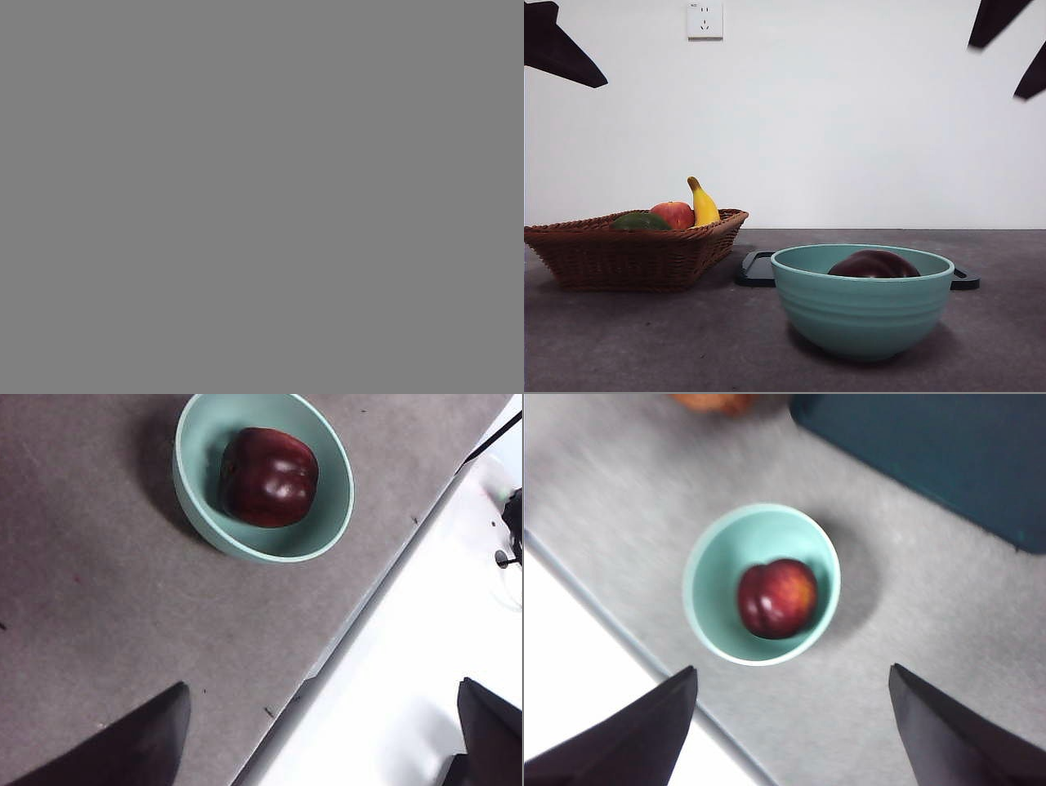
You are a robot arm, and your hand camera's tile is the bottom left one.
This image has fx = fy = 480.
Prompt: Does the plum at (270, 479) measure wider than 3 centimetres across? (Y/N)
Response: Y.

Prompt: Find the depth of the plum at (270, 479). I need it in centimetres. Just the number.
Response: 29.0

